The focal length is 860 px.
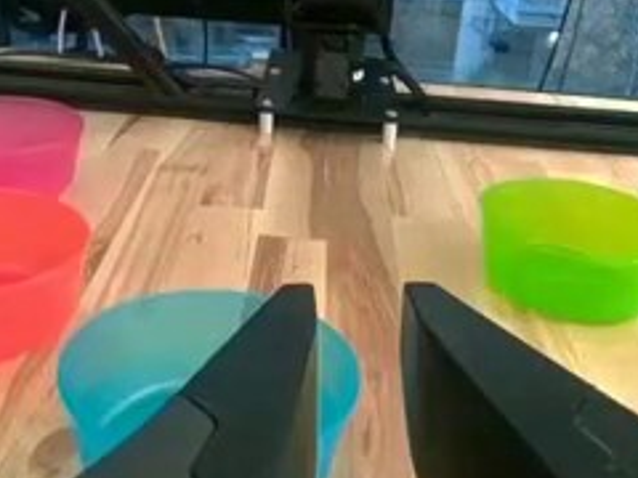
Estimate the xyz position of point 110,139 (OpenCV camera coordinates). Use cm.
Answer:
(-17.1, -8.2, 69.8)

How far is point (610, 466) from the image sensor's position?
6.4 centimetres

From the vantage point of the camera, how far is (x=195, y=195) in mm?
611

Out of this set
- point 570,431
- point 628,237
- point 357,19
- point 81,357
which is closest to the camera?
point 570,431

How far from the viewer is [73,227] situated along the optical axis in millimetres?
454

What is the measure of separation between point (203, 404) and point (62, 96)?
2.415 feet

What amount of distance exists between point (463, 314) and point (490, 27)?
3348 mm

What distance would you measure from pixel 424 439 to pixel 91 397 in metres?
0.28

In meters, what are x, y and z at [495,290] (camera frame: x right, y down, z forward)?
(0.104, 0.030, 0.521)

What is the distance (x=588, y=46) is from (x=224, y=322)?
10.707 ft

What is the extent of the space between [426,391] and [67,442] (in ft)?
0.99

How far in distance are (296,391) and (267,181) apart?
570 mm

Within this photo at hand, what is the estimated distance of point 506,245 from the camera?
1.641 feet

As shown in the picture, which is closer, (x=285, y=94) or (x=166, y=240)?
(x=166, y=240)

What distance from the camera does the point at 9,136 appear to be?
2.054ft

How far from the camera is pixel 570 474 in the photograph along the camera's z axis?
63mm

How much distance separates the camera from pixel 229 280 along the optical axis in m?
0.50

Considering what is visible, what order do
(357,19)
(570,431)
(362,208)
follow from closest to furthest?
(570,431) < (362,208) < (357,19)

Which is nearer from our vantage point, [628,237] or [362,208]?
[628,237]

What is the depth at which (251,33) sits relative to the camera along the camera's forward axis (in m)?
1.11

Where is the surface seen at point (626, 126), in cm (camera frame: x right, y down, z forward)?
(28.6, -10.6, 81.1)

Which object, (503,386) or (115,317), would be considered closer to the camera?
(503,386)

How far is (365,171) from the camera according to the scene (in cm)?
67.8
